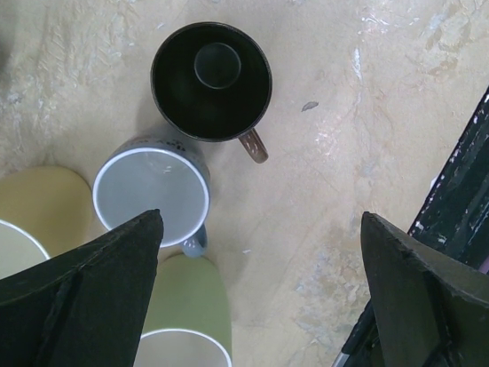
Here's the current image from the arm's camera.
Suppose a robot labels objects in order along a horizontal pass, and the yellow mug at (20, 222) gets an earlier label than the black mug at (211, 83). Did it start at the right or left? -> left
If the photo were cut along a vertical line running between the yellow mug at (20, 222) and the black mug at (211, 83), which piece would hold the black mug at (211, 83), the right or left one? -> right
